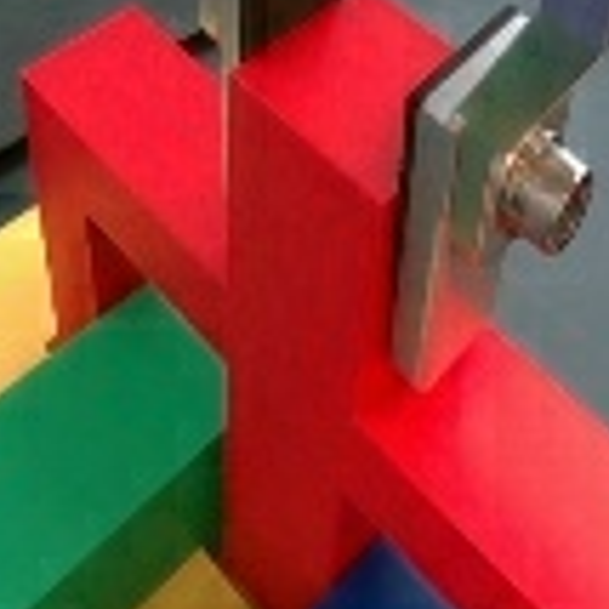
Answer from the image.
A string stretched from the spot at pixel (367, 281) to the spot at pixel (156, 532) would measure 8 cm.
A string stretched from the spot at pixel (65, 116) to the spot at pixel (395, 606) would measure 10 cm.
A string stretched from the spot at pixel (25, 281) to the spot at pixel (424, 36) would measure 14 cm.
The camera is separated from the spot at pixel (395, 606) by 17 cm.
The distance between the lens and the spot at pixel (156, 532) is 19 cm.
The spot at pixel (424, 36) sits 14 cm from the camera.
